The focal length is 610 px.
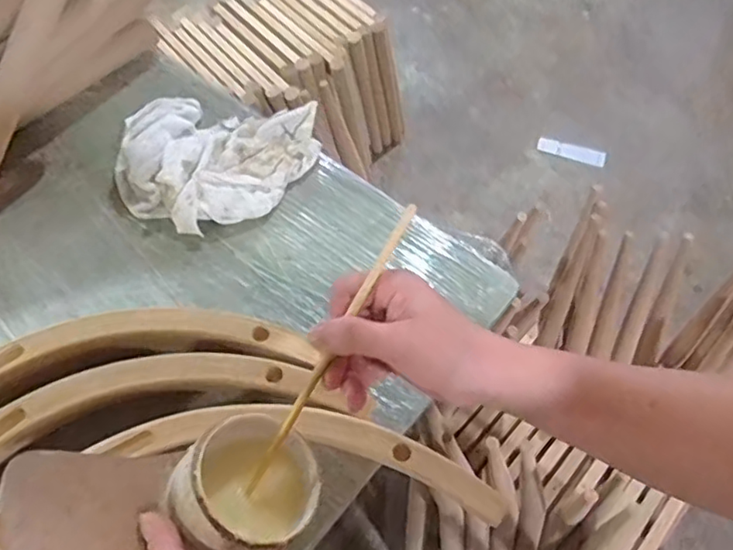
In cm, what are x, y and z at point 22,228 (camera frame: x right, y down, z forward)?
(-39.6, -5.4, 70.6)

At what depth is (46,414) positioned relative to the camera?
1.643ft

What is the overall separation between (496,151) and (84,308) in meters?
1.628

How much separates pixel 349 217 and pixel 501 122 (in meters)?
1.449

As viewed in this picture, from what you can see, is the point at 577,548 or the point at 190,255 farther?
the point at 577,548

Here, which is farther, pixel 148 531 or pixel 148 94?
pixel 148 94

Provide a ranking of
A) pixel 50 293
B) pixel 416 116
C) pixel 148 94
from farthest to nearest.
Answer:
pixel 416 116 → pixel 148 94 → pixel 50 293

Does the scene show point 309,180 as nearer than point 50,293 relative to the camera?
No

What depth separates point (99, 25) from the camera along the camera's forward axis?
768 millimetres

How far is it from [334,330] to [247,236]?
0.370m

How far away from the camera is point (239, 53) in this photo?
1.524m

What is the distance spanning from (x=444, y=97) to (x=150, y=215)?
1568mm

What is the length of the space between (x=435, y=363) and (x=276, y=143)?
0.461 meters

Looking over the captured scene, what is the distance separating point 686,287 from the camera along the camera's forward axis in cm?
170.5

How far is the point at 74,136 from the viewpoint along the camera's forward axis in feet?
2.536

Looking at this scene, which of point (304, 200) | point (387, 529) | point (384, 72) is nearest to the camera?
point (304, 200)

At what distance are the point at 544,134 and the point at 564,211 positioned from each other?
1.015 feet

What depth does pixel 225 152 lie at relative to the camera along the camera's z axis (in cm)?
74.7

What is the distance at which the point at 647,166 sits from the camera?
1955mm

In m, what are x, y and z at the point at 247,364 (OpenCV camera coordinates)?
(-0.105, 0.079, 0.544)

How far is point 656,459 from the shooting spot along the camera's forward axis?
1.170ft

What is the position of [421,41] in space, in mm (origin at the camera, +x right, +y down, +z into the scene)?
(197, -831, 2188)

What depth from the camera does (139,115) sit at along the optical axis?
768 mm
